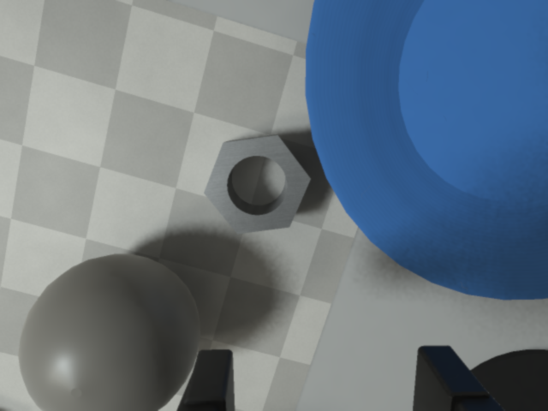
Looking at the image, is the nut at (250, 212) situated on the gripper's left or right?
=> left
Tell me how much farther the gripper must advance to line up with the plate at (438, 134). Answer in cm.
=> Something like 7.7 centimeters.
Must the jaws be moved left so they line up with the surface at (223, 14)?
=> yes
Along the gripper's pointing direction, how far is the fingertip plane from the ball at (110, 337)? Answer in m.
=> Still 0.020 meters.
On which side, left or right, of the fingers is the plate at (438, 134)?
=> Looks like right.
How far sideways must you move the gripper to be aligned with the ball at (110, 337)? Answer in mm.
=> 68 millimeters left or so.
